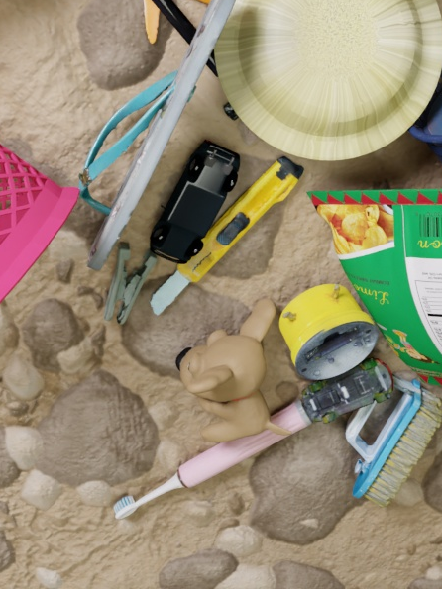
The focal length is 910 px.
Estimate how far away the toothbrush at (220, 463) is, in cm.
91.2
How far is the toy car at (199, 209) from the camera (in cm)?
78.7
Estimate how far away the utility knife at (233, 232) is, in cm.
81.9
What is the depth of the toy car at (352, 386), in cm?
88.5
